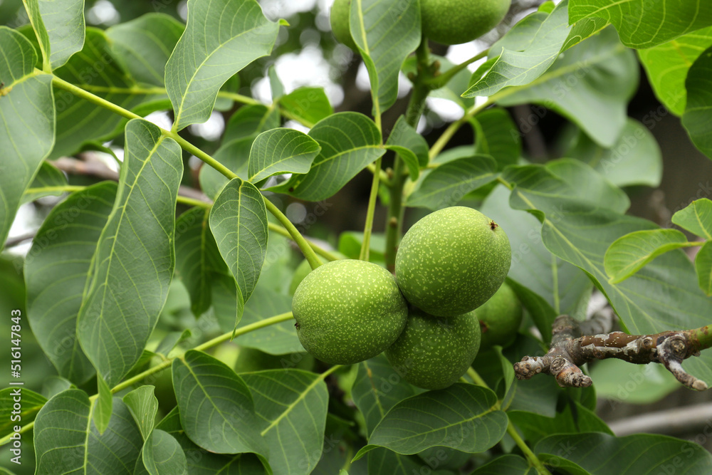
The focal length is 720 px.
Q: With the gripper opened to 0.02 meters, will the green walnut at column 453, row 261 fit between the fingers?
A: nope
